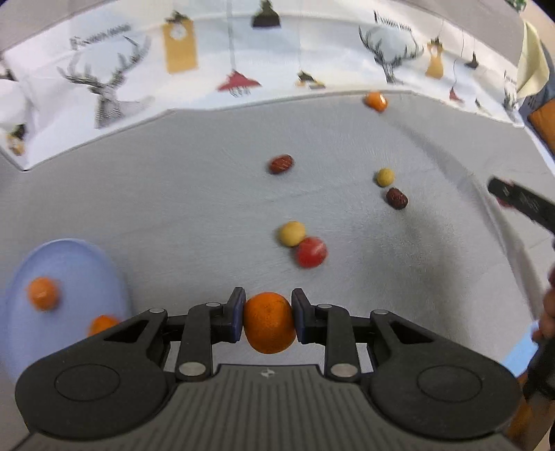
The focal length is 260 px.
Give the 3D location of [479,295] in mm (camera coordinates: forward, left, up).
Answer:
(249, -274, -83)

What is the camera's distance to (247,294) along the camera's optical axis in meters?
0.246

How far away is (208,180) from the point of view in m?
0.311

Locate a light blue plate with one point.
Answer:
(66,298)

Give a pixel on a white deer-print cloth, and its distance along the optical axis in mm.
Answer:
(215, 59), 405 mm

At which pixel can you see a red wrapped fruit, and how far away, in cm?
(311,252), 25.2 cm

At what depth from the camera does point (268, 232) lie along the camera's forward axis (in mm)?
281

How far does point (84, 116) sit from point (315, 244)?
18.35 inches

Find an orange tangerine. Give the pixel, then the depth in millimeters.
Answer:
(270, 323), 116 millimeters

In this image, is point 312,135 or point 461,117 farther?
point 461,117

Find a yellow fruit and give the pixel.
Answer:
(292, 233)

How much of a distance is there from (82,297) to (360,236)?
320mm

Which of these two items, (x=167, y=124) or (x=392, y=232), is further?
(x=167, y=124)

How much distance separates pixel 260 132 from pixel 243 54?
8.06 inches

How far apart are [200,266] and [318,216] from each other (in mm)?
144

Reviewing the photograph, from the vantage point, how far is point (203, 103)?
0.389 metres

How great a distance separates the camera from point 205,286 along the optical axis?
246 mm

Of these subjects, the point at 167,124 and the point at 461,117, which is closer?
the point at 167,124

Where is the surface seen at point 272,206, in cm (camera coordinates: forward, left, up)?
(29.9, -0.2, 2.9)

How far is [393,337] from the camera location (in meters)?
0.073

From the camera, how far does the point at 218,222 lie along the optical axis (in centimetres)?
28.3

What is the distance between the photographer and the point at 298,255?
0.843 ft
